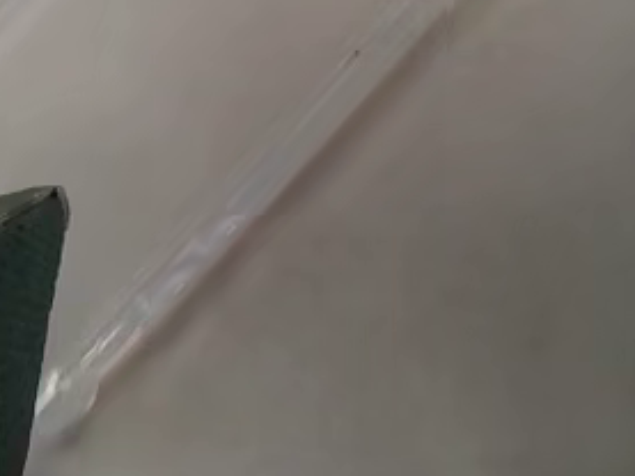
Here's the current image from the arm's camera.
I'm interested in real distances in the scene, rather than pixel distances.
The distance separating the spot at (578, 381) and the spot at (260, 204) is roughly 1.7 in.
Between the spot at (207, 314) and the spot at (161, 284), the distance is 0.3 in.
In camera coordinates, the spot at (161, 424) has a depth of 4.4 in.
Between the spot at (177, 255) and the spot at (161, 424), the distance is 0.8 in.
